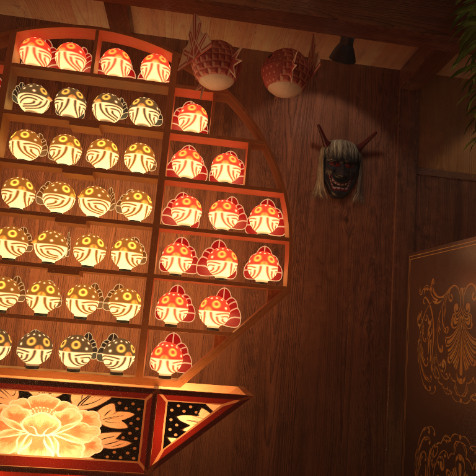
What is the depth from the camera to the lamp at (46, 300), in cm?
234.6
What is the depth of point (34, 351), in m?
2.240
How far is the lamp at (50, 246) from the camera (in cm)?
239.1
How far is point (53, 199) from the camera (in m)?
2.357
